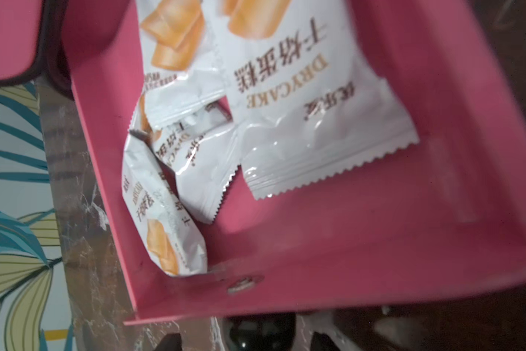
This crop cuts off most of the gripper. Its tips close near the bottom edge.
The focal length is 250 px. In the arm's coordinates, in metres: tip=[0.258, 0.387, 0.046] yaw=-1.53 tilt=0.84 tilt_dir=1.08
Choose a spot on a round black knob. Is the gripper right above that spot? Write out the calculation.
Round black knob: at (258, 343)
Spot straight below the gripper: (245, 346)
Offset right in the image ≈ 0.008 m
Offset up in the image ≈ 0.005 m
Image right, in the arm's axes = (cos(yaw), sin(yaw)) = (cos(-1.53), sin(-1.53)) = (0.041, -0.999)
Image up, in the arm's axes = (-sin(yaw), cos(yaw)) = (0.999, 0.041)
Move = offset right * image right + offset up * image up = 0.008 * (0.041, -0.999) + 0.005 * (0.999, 0.041) = (0.005, -0.008) m
New position = tip + move = (0.258, 0.387) + (0.005, -0.008) = (0.263, 0.379) m
Distance to move = sqrt(0.005^2 + (-0.008)^2) = 0.009 m
Lined up (within 0.02 m)? 0.009 < 0.02, so yes
